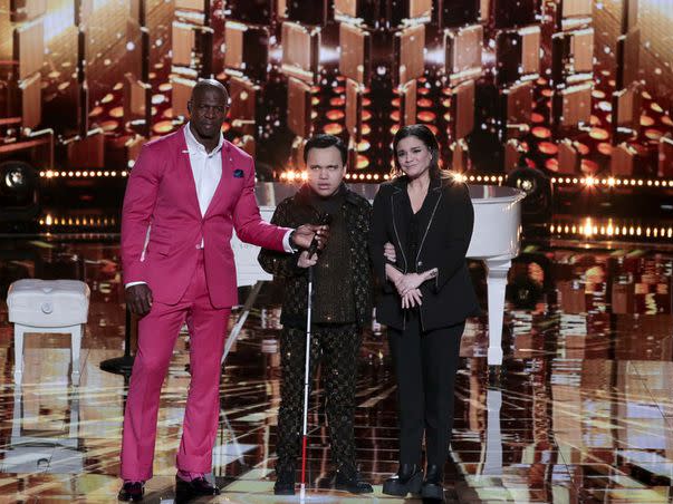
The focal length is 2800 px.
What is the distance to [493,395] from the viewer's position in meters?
12.2

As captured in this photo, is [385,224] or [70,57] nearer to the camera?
[385,224]

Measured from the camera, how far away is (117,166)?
100 feet

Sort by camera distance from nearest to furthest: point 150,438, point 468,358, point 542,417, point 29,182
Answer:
point 150,438 < point 542,417 < point 468,358 < point 29,182

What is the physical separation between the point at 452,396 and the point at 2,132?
21.6 metres

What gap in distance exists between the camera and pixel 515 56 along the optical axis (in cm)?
2978

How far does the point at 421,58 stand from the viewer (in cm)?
2986

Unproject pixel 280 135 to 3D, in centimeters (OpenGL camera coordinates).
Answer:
(-60, 126, -3027)

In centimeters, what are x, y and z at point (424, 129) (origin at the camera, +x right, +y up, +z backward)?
(28, 38, -881)

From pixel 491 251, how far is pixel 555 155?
696 inches

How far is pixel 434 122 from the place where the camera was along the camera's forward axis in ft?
98.5

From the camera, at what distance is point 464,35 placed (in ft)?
97.9

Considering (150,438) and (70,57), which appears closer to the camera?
(150,438)

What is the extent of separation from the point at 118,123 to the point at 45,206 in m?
1.30

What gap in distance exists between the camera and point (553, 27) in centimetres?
2984

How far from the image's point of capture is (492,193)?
46.1 ft

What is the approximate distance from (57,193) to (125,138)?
0.96m

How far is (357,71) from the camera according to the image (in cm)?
2998

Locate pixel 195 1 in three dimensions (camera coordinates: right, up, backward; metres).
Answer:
(-1.51, 2.70, -30.16)

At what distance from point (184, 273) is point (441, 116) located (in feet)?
71.4

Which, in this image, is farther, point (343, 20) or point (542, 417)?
point (343, 20)

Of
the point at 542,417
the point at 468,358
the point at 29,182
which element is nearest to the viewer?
the point at 542,417

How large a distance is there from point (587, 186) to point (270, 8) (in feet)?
12.9
